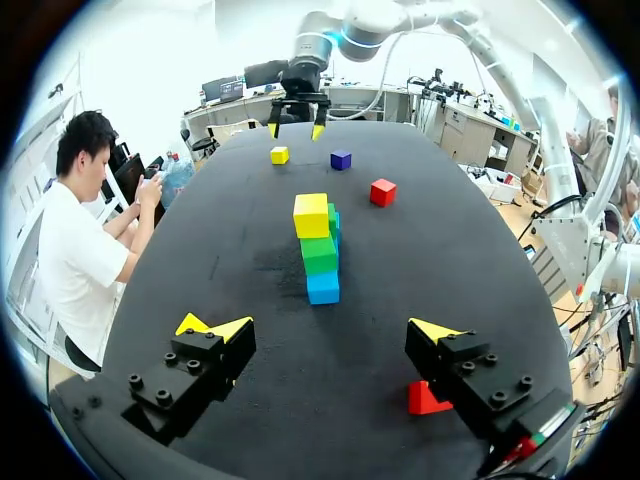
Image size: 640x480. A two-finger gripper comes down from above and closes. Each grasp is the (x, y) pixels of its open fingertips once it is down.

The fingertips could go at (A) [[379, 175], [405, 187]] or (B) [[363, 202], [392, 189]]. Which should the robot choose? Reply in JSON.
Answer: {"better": "B", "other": "misses"}

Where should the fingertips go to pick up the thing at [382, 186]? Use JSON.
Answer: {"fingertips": [[363, 190], [401, 204]]}

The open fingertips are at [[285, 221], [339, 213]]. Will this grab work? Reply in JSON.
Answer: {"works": true}

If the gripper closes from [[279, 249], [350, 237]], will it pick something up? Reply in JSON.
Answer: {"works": true}

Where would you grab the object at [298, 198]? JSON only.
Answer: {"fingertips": [[287, 247], [343, 238]]}

